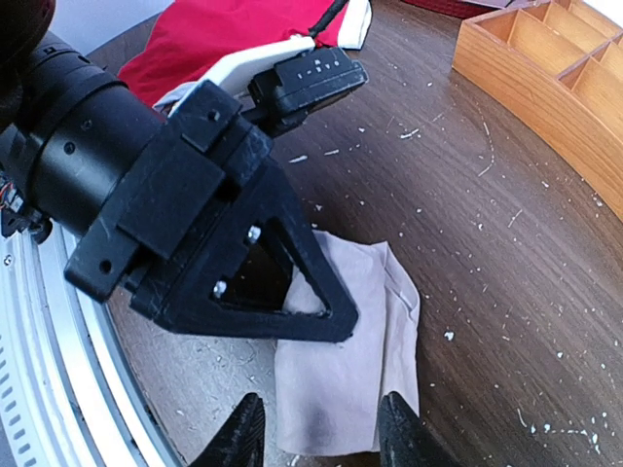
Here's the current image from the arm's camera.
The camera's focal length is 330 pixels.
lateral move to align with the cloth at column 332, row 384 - right 5 mm
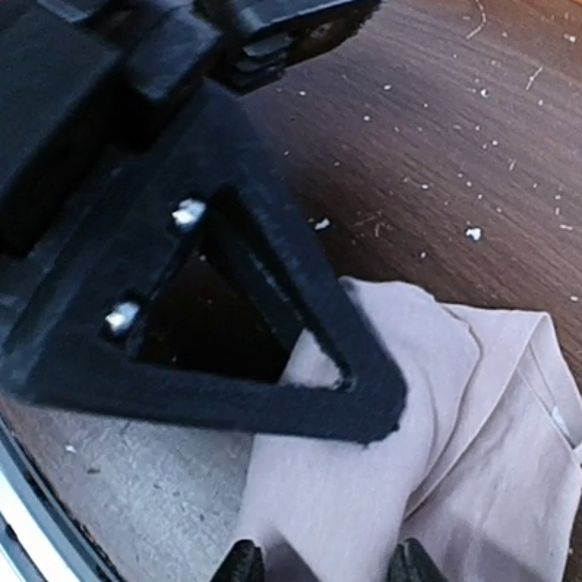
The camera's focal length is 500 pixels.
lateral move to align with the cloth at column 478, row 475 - right 39 mm
